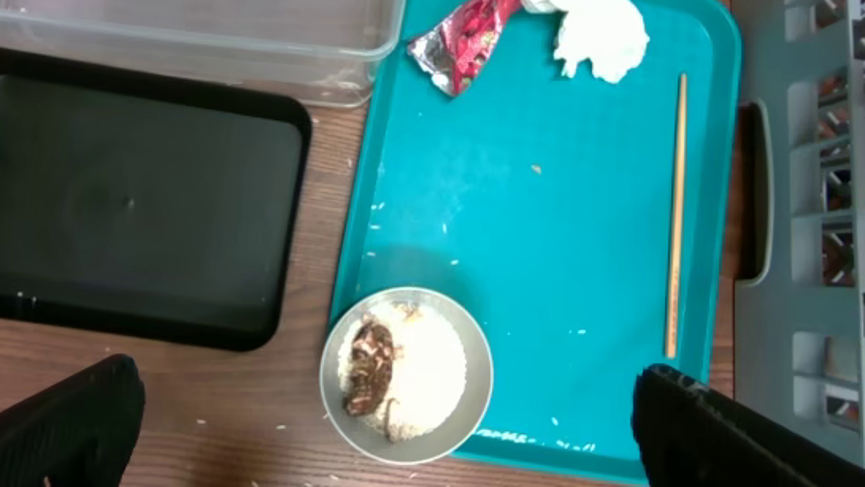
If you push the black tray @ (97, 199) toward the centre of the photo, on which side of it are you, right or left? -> left
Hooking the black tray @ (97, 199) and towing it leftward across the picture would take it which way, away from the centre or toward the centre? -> away from the centre
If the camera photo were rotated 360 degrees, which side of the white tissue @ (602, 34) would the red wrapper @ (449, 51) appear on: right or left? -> left
